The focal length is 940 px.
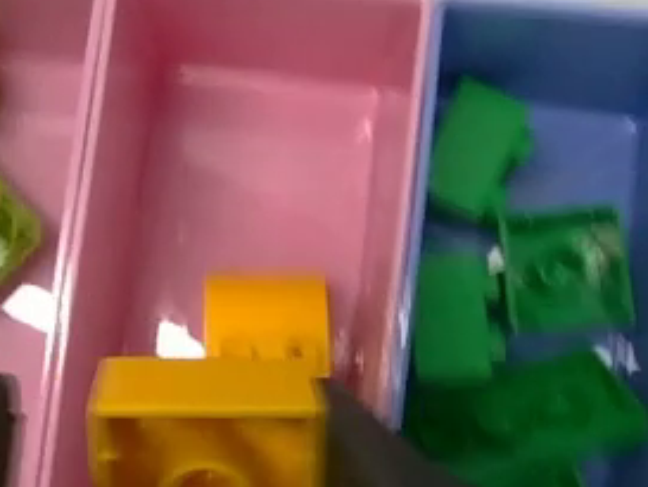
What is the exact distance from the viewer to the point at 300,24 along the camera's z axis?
9.31 inches

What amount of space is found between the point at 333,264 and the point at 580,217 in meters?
0.07

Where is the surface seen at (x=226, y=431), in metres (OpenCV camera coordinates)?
(-0.014, 0.027, 0.135)

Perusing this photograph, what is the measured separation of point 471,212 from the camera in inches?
9.66

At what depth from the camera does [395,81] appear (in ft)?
0.83

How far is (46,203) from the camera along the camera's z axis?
0.889 ft

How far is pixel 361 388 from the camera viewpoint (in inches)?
9.26

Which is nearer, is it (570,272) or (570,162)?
(570,272)

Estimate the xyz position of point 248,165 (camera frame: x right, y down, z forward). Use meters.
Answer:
(-0.023, -0.023, 0.277)

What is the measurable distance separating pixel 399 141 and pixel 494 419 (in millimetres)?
76

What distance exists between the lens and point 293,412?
132mm

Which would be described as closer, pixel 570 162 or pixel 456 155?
pixel 456 155

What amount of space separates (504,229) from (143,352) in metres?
0.11

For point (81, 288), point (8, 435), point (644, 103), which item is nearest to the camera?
point (8, 435)

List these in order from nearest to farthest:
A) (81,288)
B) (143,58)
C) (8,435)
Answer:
1. (8,435)
2. (81,288)
3. (143,58)

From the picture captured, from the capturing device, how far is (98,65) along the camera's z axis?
0.685 feet

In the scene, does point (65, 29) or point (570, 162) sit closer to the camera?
point (65, 29)

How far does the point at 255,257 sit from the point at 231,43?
0.06m

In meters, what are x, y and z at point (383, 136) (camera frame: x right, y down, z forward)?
(0.016, -0.030, 0.272)

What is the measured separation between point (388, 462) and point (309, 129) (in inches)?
7.20

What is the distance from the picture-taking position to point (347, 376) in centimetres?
26.5

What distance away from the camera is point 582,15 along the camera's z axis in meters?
0.22

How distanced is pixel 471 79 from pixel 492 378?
0.08 m
